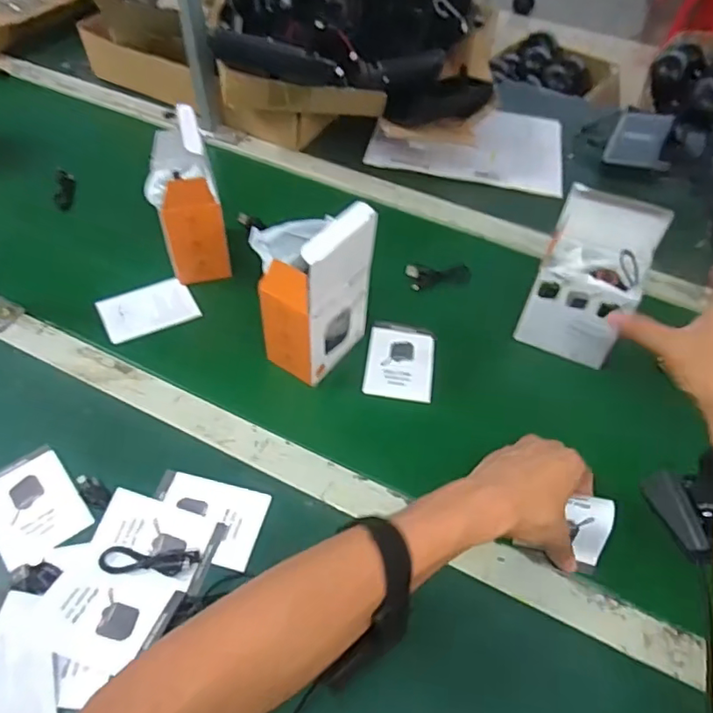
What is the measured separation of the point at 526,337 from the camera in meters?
0.630

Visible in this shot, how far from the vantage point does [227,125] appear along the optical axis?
2.789ft

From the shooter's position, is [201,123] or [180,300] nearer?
[180,300]

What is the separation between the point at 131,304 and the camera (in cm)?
65.2

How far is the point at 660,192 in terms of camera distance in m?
0.858

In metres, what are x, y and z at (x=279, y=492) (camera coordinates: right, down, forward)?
(-0.070, 0.124, 0.515)

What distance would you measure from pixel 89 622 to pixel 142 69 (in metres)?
0.876

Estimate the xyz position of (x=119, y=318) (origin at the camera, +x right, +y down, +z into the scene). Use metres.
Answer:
(-0.264, -0.042, 0.631)

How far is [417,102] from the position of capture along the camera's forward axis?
30.51 inches

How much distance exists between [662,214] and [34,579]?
63.2 cm

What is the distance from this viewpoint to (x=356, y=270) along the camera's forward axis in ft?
1.805

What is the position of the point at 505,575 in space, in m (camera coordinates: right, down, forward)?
(0.126, 0.186, 0.480)

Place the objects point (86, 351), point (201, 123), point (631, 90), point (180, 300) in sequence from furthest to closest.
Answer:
1. point (631, 90)
2. point (201, 123)
3. point (180, 300)
4. point (86, 351)

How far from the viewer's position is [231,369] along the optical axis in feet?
2.332

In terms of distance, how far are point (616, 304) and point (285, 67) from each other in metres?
0.486

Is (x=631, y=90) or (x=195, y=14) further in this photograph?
(x=631, y=90)

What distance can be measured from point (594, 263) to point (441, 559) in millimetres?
354

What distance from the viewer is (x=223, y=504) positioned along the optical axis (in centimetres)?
50.4

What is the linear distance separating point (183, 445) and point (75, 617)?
16.5 cm

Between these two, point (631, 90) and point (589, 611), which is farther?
point (631, 90)

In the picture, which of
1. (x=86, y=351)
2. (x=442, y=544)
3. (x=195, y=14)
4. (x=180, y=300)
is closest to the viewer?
(x=442, y=544)

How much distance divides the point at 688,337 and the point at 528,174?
17.63 inches

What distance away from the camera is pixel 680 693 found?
0.393m
